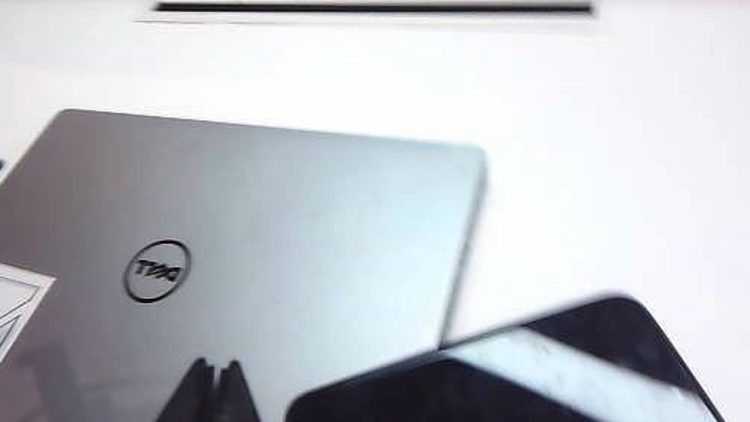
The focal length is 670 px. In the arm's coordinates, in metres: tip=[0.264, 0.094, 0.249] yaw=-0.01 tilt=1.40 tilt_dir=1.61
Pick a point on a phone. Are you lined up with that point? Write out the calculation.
Phone: at (513, 413)
Where the gripper would land, going straight down: below the picture
Offset right in the picture: about 0.049 m
Offset up in the picture: about 0.080 m
Picture right, in the arm's axes = (cos(yaw), sin(yaw)) = (cos(-0.01), sin(-0.01)) = (1.000, -0.010)
Picture up, in the arm's axes = (-sin(yaw), cos(yaw)) = (0.010, 1.000)
Move = offset right * picture right + offset up * picture up = 0.049 * (1.000, -0.010) + 0.080 * (0.010, 1.000) = (0.050, 0.080) m
Target = tip + move = (0.264, 0.094) + (0.050, 0.080) = (0.314, 0.174) m
Length of the move = sqrt(0.050^2 + 0.080^2) = 0.094 m
Lined up (within 0.02 m)? 0.094 >= 0.02, so no
